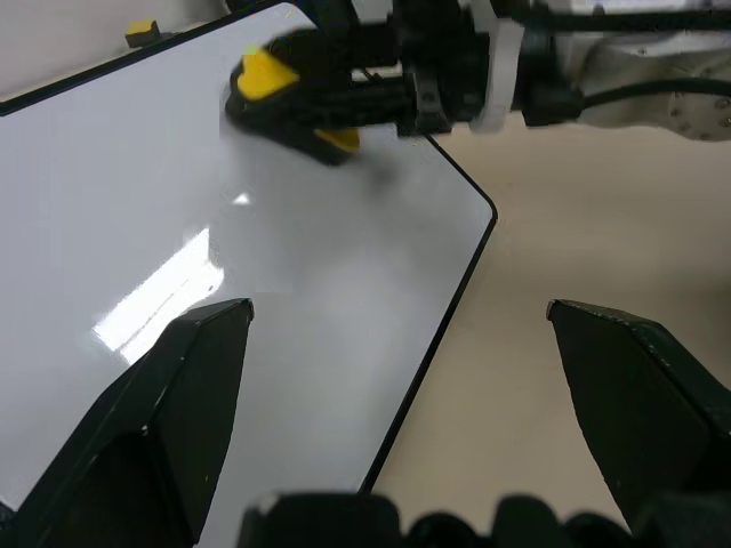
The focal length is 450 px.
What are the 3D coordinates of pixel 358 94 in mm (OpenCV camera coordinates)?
(-4, -85, 207)

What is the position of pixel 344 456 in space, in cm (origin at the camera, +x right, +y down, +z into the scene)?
(-0.9, 7.6, 19.1)

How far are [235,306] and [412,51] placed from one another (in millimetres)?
154

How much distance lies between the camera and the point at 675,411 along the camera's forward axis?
0.210ft

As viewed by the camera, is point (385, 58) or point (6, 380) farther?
point (385, 58)

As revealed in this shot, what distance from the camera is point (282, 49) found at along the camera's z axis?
8.32 inches

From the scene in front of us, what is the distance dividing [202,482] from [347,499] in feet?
0.110

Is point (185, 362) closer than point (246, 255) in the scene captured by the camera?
Yes

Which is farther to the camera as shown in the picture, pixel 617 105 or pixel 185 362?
pixel 617 105

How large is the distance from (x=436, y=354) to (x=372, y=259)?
6.3 centimetres

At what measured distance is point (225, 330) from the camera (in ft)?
0.279

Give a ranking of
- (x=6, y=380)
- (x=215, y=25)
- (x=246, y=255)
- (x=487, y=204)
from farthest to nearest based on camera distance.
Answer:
(x=487, y=204)
(x=215, y=25)
(x=246, y=255)
(x=6, y=380)

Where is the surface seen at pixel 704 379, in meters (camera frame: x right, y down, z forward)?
(0.049, 0.015, 0.065)

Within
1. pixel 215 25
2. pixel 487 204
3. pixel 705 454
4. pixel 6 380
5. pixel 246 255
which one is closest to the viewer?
pixel 705 454

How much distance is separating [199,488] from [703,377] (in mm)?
78

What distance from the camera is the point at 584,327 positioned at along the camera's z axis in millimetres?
90

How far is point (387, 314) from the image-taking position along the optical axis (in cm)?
23.4

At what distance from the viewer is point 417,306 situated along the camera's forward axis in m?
0.248

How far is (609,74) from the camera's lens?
20.9 centimetres

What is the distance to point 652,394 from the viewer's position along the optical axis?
6.8 centimetres

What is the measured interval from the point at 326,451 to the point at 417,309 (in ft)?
0.305

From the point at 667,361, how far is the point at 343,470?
14.8 centimetres

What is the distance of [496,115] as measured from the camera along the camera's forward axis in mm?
201
